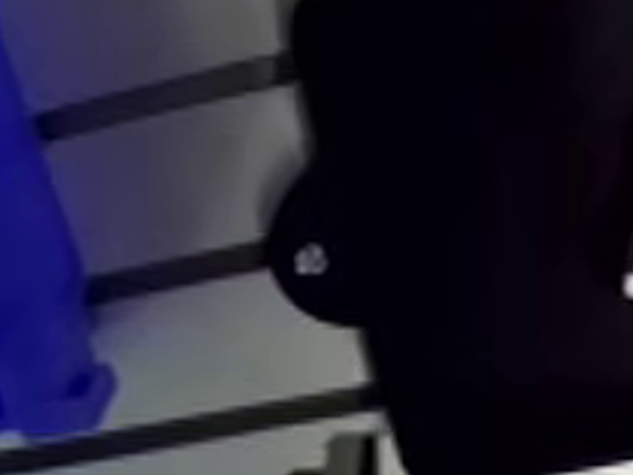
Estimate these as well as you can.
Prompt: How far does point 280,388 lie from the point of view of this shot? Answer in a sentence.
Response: The camera sees point 280,388 at a depth of 13.4 in.

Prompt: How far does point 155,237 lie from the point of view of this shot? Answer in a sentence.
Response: The camera sees point 155,237 at a depth of 12.9 in.

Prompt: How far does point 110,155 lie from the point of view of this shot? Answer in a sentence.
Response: The camera sees point 110,155 at a depth of 12.6 in.

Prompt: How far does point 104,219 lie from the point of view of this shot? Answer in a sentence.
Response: The camera sees point 104,219 at a depth of 12.8 in.

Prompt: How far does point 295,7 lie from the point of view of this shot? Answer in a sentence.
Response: The camera sees point 295,7 at a depth of 11.0 in.

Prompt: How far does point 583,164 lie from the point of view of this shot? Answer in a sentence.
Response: The camera sees point 583,164 at a depth of 11.9 in.

